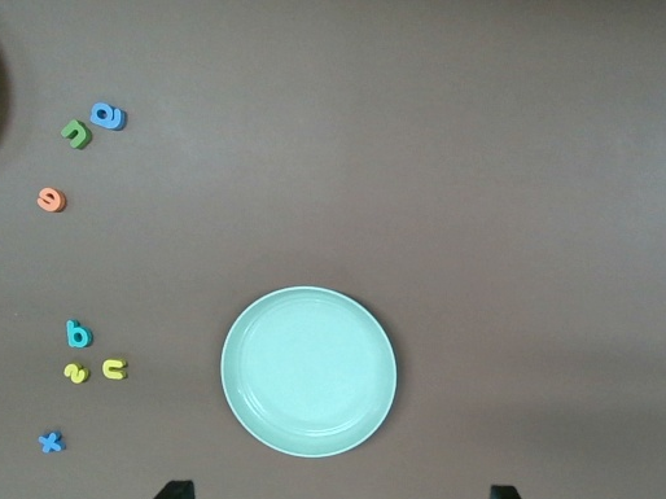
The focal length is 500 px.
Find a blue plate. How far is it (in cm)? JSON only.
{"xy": [309, 368], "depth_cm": 58.1}
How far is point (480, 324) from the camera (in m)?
0.566
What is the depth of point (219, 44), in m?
0.529
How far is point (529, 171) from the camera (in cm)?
53.3
